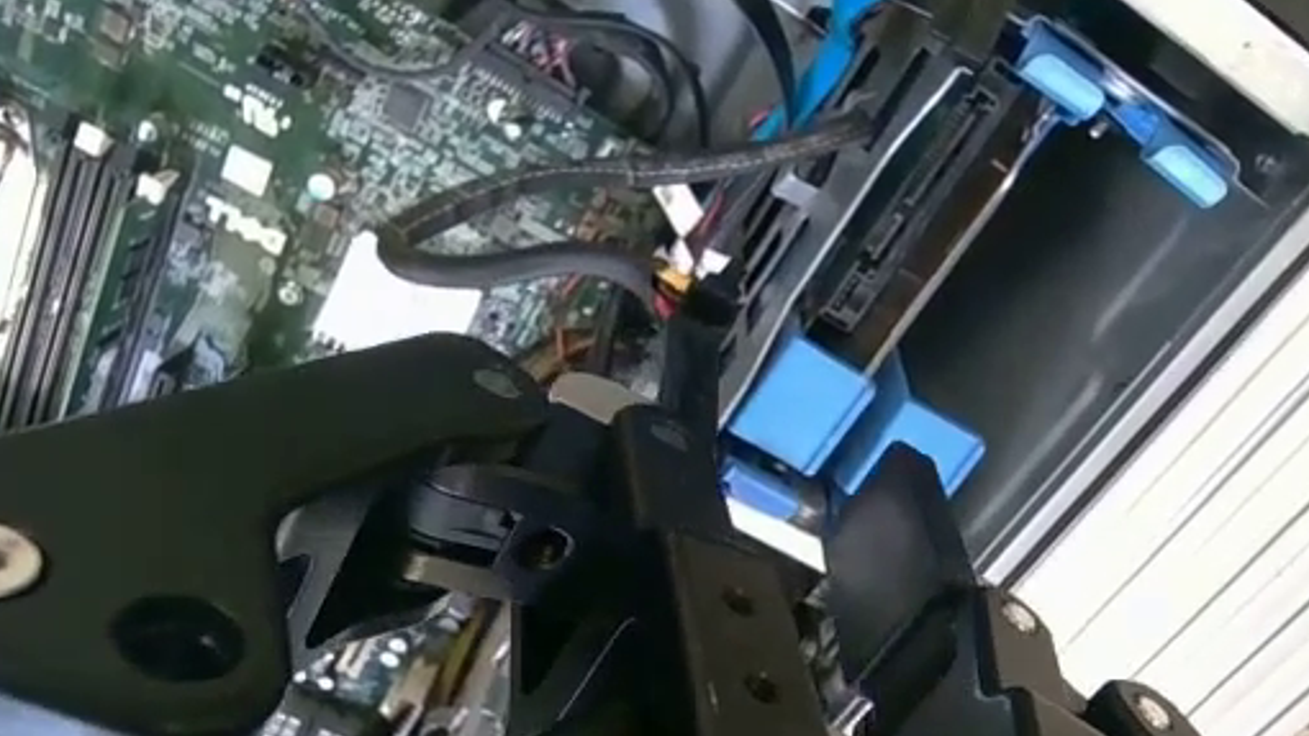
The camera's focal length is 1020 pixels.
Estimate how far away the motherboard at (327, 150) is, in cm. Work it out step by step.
Physical size: about 19.3 cm
Edges: (6, 150), (614, 150)
Size in pixels = 614 - 6 = 608 px
Distance = focal length * physical size / size in pixels = 1020 * 19.3 / 608 = 32.4 cm
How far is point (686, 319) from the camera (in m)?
0.15
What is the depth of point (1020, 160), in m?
0.20
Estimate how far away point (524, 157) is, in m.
0.32
